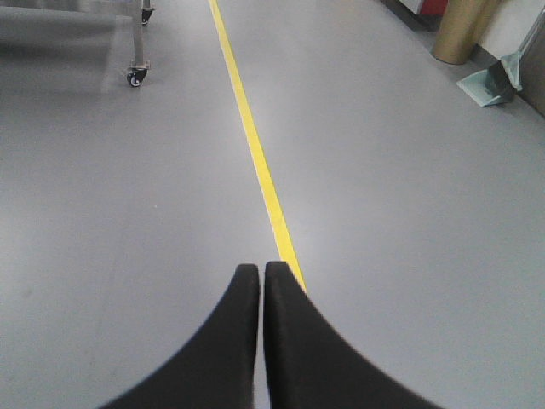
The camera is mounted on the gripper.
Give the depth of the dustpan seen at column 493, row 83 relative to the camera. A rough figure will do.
243cm
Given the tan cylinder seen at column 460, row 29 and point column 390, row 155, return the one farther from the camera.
the tan cylinder seen at column 460, row 29
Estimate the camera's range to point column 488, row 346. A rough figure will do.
124cm
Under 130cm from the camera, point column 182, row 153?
no
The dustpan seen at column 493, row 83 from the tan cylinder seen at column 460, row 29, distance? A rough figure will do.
41cm
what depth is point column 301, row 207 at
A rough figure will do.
155cm
